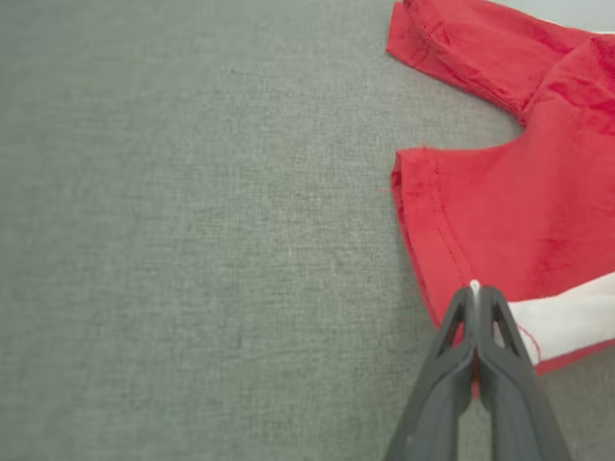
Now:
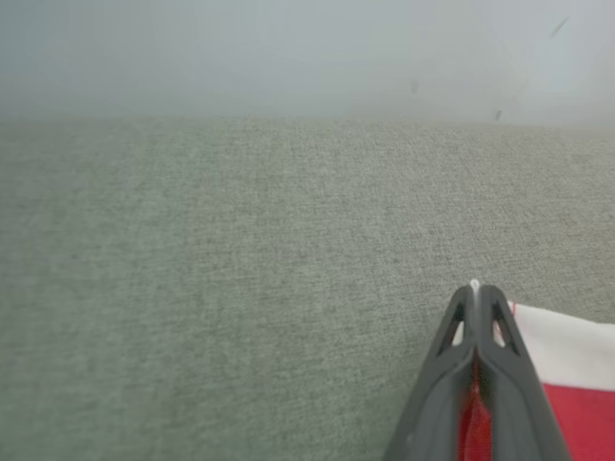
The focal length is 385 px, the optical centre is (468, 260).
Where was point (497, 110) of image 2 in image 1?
hidden
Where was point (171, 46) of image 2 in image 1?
out of view
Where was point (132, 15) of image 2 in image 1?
out of view
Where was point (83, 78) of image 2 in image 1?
out of view
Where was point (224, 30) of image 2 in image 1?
out of view
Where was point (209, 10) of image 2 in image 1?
out of view
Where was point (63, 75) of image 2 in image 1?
out of view
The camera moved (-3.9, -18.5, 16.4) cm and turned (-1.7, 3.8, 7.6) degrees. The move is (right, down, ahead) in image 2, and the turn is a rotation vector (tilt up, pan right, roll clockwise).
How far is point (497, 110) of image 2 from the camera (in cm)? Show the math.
Match in image 1: hidden, so can't triangulate
Depth by eye ≈ 32.0 cm
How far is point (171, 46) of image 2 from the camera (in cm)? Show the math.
Match in image 1: out of view, so can't triangulate
Depth by eye ≈ 21.1 cm
